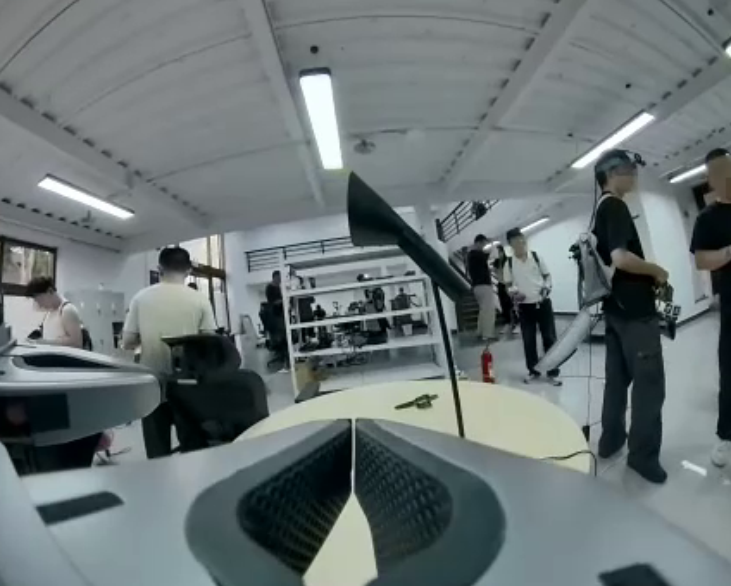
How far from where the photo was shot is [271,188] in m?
3.392

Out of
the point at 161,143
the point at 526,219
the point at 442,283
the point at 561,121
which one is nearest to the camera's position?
the point at 442,283

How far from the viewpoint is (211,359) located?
860 millimetres

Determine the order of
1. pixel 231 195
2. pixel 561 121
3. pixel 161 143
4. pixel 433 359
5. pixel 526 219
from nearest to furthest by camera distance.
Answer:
pixel 161 143 < pixel 561 121 < pixel 231 195 < pixel 433 359 < pixel 526 219

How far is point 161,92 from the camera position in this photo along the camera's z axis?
4.501ft

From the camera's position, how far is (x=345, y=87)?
1.837 metres

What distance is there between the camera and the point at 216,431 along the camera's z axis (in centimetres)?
94.7

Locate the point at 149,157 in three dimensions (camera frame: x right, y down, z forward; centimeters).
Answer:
(-225.5, -142.1, 205.0)

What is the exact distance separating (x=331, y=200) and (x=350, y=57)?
8.065ft

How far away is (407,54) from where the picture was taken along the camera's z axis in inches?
61.32

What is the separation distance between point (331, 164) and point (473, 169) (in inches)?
94.70

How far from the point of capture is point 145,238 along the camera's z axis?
3780 mm

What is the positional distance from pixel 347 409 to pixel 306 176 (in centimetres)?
310.8

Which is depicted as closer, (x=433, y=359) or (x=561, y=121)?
(x=561, y=121)

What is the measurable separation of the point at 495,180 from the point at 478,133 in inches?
67.09

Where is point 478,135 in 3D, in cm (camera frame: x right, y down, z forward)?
(129.9, -178.5, 258.5)

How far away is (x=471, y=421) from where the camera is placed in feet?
2.422

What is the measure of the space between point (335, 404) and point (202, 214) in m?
4.052

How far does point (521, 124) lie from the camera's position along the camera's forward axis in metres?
2.505

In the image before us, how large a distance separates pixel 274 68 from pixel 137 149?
5.821 ft

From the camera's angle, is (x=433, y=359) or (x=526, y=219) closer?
(x=433, y=359)

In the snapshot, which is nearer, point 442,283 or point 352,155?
point 442,283

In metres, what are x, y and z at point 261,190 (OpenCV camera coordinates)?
(-1.466, -1.450, 3.377)
